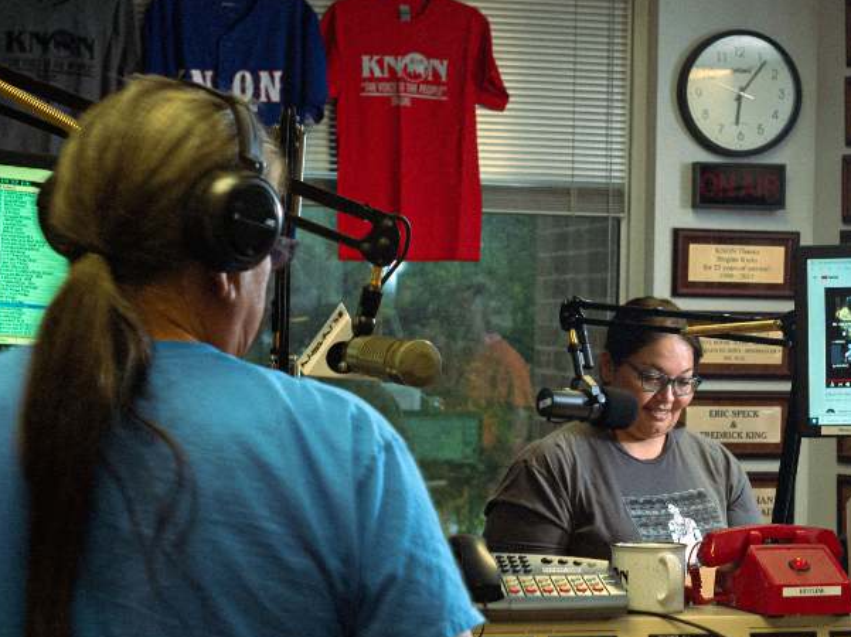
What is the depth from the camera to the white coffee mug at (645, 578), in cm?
219.1
